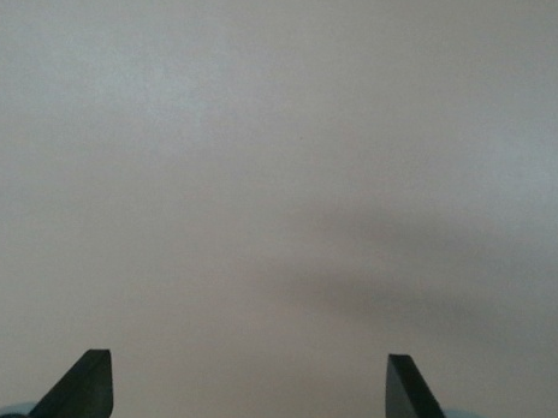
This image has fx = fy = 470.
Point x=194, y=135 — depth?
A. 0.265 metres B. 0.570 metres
B. 0.570 metres
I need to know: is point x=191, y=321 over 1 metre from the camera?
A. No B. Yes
A. No
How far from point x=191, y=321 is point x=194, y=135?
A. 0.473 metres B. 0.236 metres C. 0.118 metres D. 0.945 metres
B. 0.236 metres
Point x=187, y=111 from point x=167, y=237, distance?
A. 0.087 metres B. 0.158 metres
B. 0.158 metres
